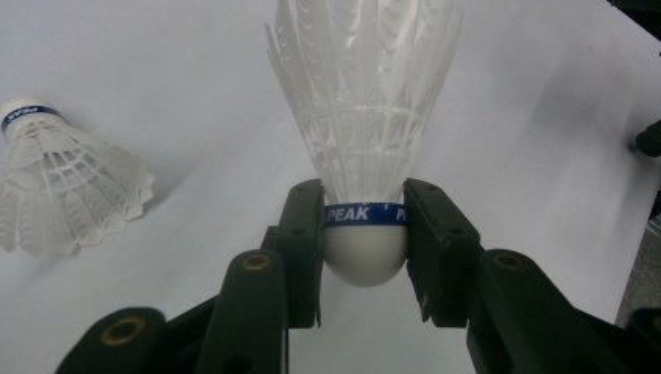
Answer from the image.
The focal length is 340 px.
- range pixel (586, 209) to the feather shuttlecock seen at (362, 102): 27.0 cm
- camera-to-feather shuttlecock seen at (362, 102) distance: 7.1 cm
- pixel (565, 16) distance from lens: 33.8 cm
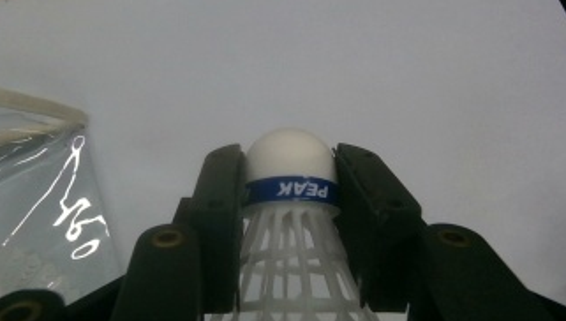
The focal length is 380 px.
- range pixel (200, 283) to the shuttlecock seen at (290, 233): 3.0 cm
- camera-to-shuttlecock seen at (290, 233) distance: 8.7 cm
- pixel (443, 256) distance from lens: 6.9 cm
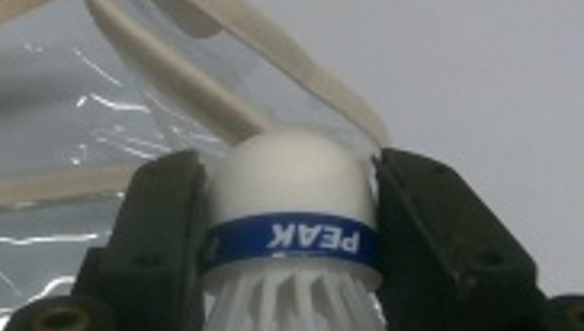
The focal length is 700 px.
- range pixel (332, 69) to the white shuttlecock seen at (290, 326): 26.1 cm
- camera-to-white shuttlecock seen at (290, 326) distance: 8.5 cm
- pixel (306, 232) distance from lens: 9.2 cm
